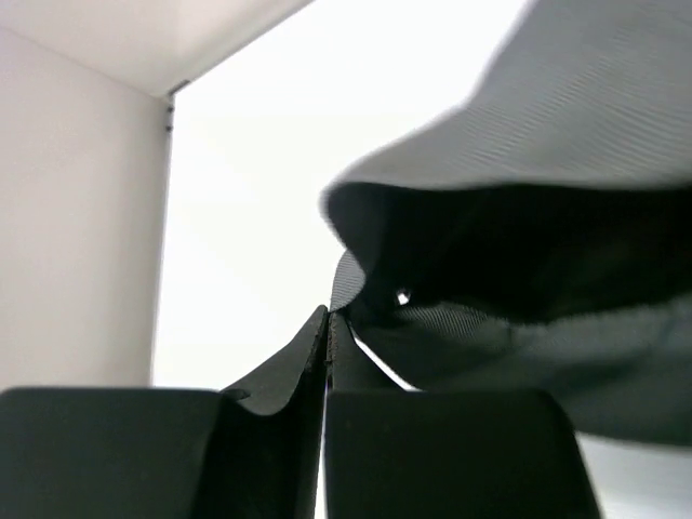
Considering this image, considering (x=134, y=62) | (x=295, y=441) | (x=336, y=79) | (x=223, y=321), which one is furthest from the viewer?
(x=134, y=62)

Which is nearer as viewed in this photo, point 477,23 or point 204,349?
point 477,23

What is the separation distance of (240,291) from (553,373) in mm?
310

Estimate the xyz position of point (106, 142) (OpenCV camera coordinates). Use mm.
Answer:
(-313, -159, 550)

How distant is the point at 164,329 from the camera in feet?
1.646

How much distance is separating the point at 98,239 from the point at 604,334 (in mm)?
547

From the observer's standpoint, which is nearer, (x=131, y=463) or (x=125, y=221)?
(x=131, y=463)

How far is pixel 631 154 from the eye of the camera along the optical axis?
0.163 metres

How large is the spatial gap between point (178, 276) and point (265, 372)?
0.454 m

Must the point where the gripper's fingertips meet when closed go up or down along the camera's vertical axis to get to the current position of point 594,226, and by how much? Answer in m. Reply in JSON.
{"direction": "up", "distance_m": 0.033}

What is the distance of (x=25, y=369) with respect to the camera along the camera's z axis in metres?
0.451

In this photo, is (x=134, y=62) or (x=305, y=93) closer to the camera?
(x=305, y=93)

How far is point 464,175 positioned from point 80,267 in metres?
0.497

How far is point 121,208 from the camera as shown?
555mm

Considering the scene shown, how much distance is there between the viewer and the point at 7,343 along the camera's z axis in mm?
441

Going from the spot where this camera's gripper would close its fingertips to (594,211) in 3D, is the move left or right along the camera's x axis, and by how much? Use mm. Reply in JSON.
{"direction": "right", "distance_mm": 115}

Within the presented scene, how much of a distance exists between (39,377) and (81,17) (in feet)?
1.307

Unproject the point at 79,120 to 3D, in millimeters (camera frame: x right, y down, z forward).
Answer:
(-334, -179, 526)

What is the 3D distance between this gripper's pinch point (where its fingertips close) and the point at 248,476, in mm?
105

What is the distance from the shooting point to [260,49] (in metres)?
0.471

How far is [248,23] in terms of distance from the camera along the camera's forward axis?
1.569 ft

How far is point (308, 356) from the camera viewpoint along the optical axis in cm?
9.6

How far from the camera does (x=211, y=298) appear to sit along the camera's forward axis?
1.492 ft

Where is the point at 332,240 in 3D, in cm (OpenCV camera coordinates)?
(-1.2, -2.0, 36.3)

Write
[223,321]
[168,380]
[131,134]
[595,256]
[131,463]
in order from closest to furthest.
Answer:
[131,463] < [595,256] < [223,321] < [168,380] < [131,134]

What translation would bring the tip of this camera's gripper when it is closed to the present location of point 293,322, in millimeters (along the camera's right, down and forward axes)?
(-40, 35, 225)
